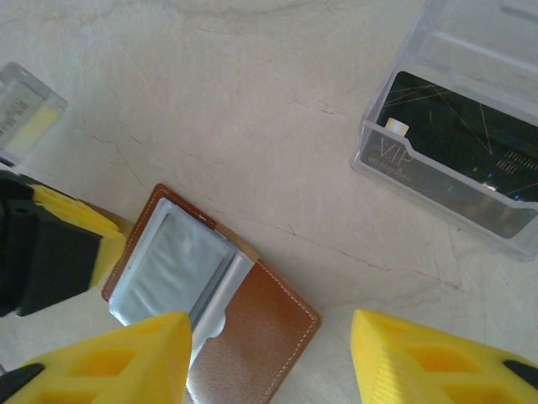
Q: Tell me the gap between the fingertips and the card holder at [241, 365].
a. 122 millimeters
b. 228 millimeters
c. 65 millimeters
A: a
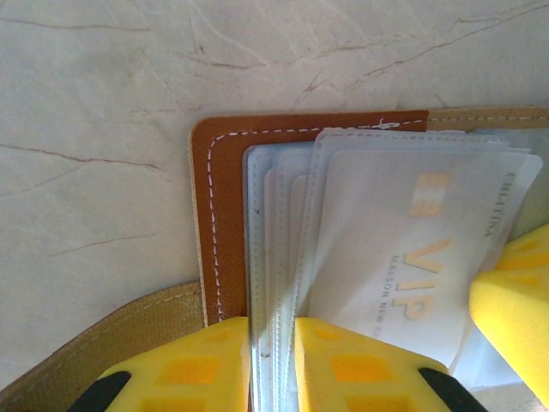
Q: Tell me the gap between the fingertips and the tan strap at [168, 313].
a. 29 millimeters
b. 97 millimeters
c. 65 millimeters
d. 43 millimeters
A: a
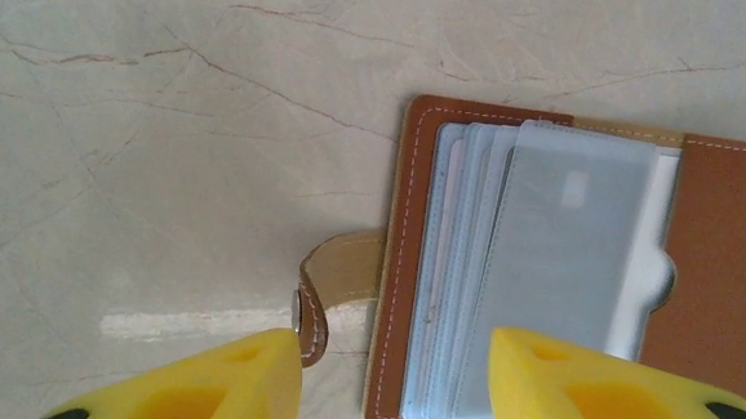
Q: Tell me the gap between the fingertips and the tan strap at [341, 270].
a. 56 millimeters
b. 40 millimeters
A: a
